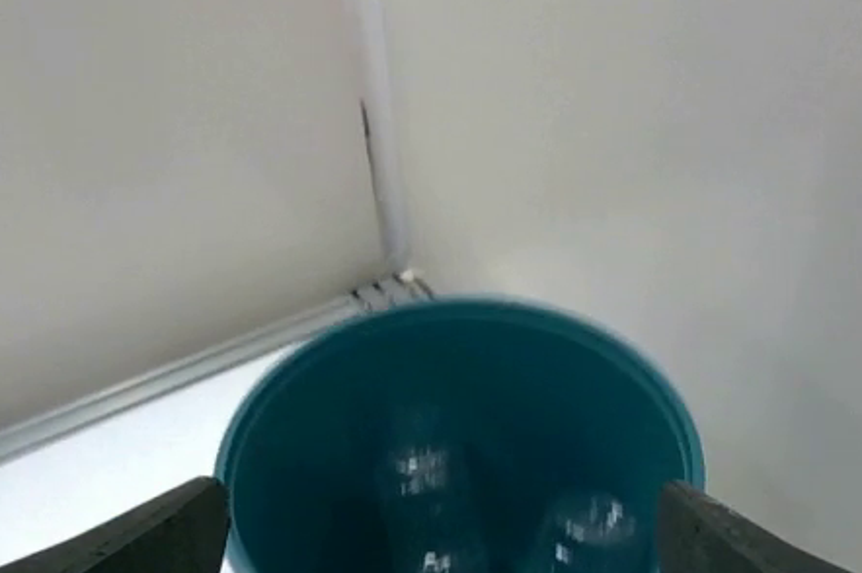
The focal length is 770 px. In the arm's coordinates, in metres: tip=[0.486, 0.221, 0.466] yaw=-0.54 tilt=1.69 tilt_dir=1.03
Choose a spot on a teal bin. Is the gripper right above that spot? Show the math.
Teal bin: pixel (556, 404)
Going straight down, the gripper lands: below the picture
Error right in the picture ≈ 0.060 m
Error up in the picture ≈ 0.250 m
Picture right, in the arm's axes = (cos(yaw), sin(yaw)) = (cos(-0.54), sin(-0.54)) = (0.858, -0.514)
Picture up, in the arm's axes = (-sin(yaw), cos(yaw)) = (0.514, 0.858)
Move = error right · picture right + error up · picture up = 0.060 · (0.858, -0.514) + 0.250 · (0.514, 0.858) = (0.180, 0.184) m
Goal = tip + move = (0.486, 0.221) + (0.180, 0.184) = (0.666, 0.405) m
Distance to move = √(0.180² + 0.184²) = 0.257 m
Lined up (within 0.02 m)? 0.257 ≥ 0.02, so no
